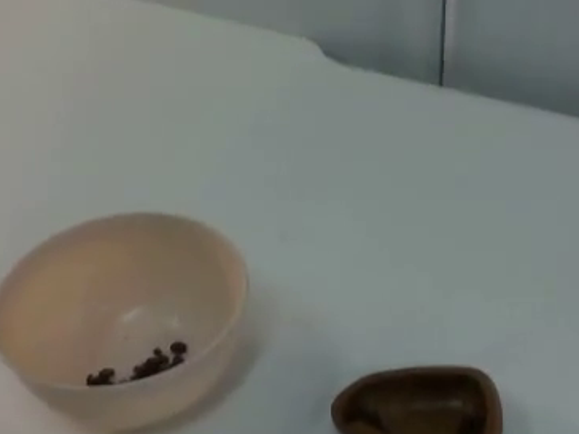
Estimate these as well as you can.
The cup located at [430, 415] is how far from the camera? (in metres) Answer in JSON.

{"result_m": 0.545}

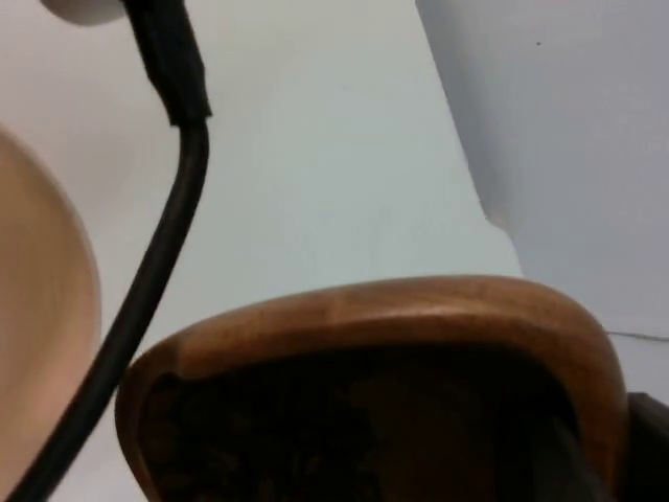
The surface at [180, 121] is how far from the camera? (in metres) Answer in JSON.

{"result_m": 0.125}

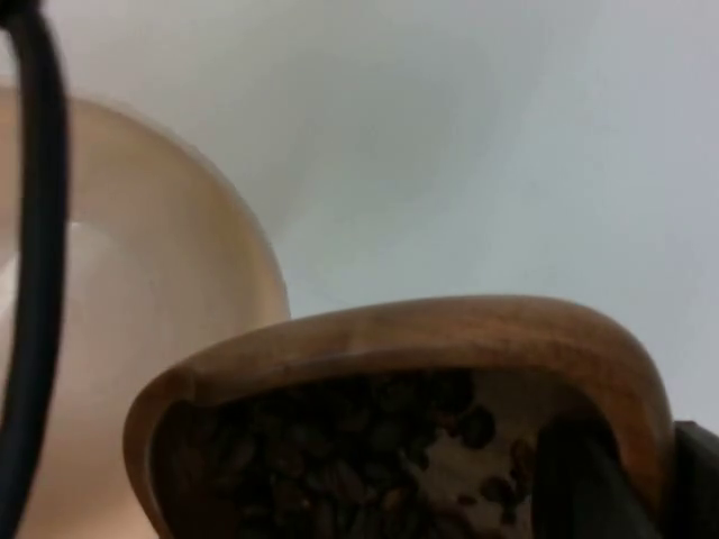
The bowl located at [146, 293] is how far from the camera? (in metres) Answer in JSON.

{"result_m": 0.316}

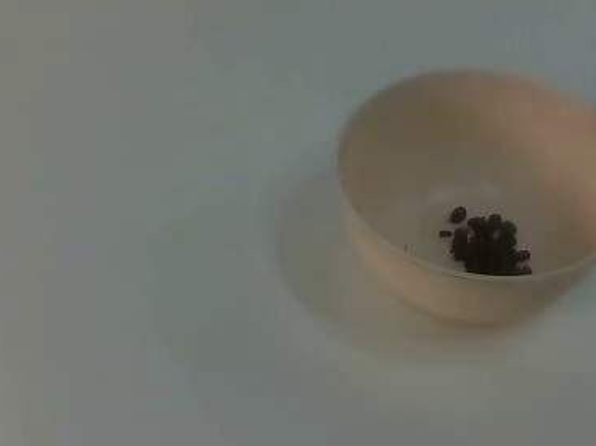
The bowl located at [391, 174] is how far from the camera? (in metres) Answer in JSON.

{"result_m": 0.525}

